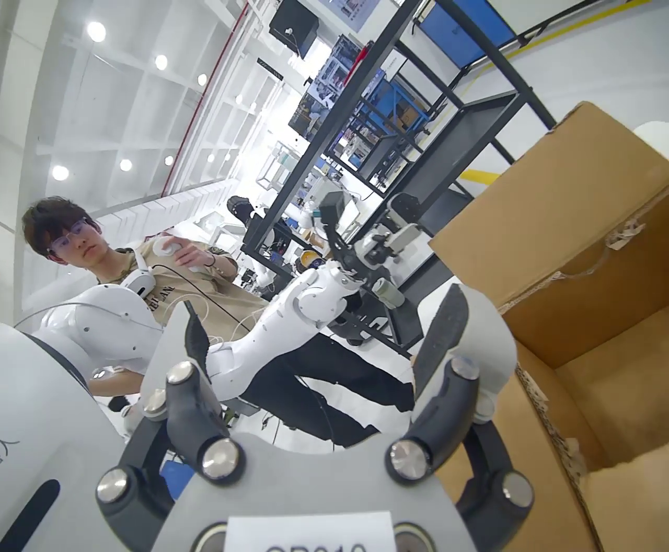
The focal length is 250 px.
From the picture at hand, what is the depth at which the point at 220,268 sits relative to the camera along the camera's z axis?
91.8 cm

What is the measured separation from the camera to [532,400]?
216 millimetres

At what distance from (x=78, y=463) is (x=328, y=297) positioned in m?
0.376

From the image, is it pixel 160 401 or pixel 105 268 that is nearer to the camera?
pixel 160 401

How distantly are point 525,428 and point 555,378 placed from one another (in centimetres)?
16.7

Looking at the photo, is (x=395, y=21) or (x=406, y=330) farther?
(x=406, y=330)

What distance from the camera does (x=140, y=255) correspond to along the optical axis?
896mm

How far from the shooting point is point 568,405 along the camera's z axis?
0.264 metres

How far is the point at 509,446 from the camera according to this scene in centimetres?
20.1

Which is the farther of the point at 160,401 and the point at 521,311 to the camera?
the point at 521,311

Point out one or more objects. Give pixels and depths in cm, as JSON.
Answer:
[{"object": "box wall", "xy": [576, 199], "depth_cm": 24.0}]

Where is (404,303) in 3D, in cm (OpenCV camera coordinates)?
(32.1, 12.9, 103.4)

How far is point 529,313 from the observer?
0.954 feet

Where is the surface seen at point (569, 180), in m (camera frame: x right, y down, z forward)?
(0.251, -0.095, 0.239)

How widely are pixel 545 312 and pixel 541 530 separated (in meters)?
0.219

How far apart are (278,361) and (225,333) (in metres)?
0.202

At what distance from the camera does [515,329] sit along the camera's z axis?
0.305 m

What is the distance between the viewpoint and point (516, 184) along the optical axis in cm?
26.1
